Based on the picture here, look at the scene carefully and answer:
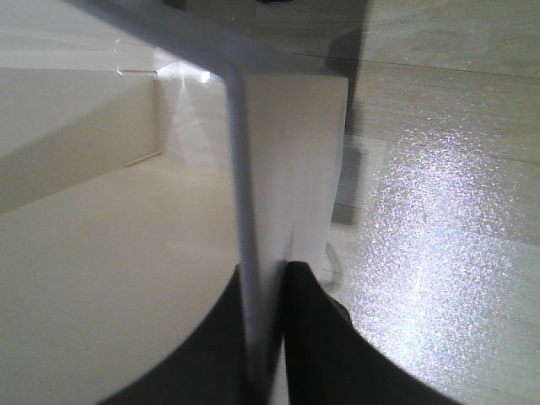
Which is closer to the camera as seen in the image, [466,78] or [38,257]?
[38,257]

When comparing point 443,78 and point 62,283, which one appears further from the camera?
point 443,78

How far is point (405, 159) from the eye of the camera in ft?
2.311

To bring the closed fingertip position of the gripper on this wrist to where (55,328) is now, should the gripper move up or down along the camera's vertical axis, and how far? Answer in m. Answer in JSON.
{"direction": "down", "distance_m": 0.050}

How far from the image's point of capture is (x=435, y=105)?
26.96 inches

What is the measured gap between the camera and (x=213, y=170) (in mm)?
563

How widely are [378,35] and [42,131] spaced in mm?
540

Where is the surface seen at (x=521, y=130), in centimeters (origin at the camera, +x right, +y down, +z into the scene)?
(38.3, -8.8, 64.8)

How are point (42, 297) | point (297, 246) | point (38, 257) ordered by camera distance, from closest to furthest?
point (297, 246)
point (42, 297)
point (38, 257)

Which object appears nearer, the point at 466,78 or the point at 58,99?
the point at 58,99

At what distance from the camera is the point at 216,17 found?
784mm

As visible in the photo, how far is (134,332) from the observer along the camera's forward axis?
24.7 cm

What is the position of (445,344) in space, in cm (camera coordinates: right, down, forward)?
(28.9, 26.3, 70.4)

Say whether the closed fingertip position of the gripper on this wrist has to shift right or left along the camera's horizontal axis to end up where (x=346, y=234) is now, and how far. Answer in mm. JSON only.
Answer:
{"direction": "right", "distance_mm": 132}

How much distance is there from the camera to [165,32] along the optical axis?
8.6cm

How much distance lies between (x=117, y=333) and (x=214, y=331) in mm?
189

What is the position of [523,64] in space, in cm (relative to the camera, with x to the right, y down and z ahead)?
(38.3, -18.8, 64.3)

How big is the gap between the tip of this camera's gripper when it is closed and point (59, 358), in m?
0.163

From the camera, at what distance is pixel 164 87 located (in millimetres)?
569

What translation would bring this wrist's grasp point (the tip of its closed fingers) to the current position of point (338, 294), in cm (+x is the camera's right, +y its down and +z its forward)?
(12.0, 16.2, 63.4)

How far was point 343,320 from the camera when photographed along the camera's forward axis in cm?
8.6

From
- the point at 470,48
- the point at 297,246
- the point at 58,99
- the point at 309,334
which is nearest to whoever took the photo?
the point at 309,334

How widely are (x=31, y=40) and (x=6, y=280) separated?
21.1 centimetres

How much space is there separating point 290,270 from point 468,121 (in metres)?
0.652

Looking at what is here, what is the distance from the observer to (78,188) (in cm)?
42.5

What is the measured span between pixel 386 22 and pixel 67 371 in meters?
0.676
